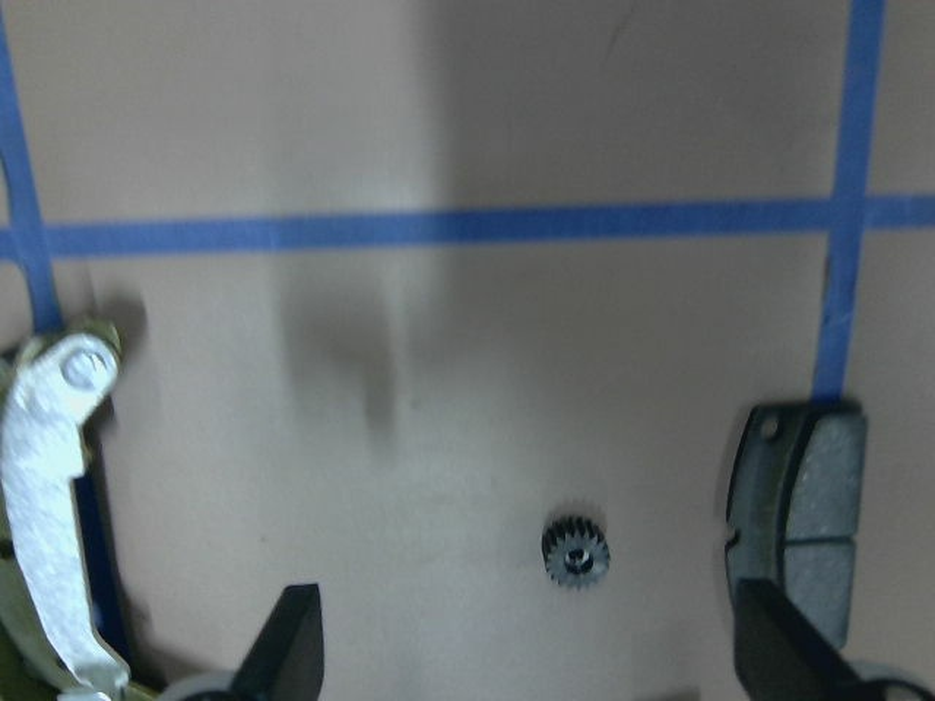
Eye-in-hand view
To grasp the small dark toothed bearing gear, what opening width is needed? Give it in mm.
21 millimetres.
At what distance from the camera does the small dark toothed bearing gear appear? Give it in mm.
227 millimetres.
